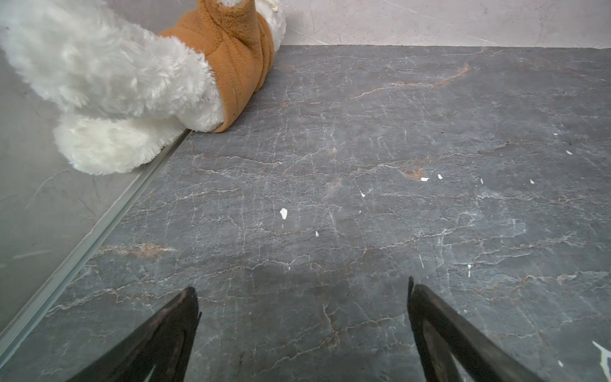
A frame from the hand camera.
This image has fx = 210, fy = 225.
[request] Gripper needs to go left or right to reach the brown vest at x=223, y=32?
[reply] For the brown vest at x=223, y=32, it's left.
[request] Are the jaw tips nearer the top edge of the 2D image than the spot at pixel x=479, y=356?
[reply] Yes.
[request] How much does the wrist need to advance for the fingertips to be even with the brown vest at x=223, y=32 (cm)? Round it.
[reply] Around 18 cm forward.
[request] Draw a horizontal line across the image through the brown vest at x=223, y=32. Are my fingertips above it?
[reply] No.
